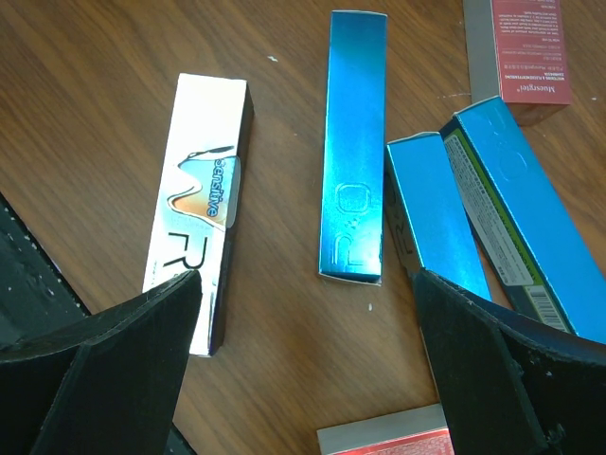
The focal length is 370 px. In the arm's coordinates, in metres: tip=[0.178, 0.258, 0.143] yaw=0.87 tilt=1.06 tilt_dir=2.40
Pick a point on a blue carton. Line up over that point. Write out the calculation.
Blue carton: pixel (354, 141)
Spot straight below the gripper: (294, 288)
Offset right in the image ≈ 0.036 m
Offset up in the image ≈ 0.095 m
Image right, in the arm's axes = (cos(yaw), sin(yaw)) = (cos(0.87), sin(0.87)) = (0.645, 0.764)
Image up, in the arm's axes = (-sin(yaw), cos(yaw)) = (-0.764, 0.645)
Move = offset right * image right + offset up * image up = 0.036 * (0.645, 0.764) + 0.095 * (-0.764, 0.645) = (-0.049, 0.089) m
New position = tip + move = (0.178, 0.258) + (-0.049, 0.089) = (0.129, 0.347) m
Length of the move = sqrt((-0.049)^2 + 0.089^2) = 0.102 m
Lined up before moving (within 0.02 m)? 0.102 >= 0.02, so no
